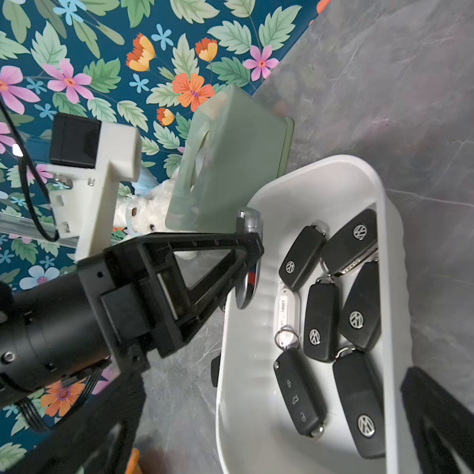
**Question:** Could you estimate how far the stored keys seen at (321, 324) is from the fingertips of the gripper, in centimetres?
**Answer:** 15.2 cm

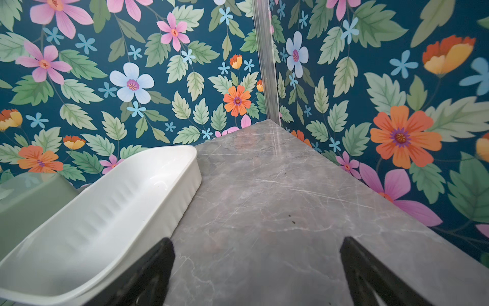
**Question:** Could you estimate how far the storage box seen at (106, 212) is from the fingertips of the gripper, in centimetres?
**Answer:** 32.8 cm

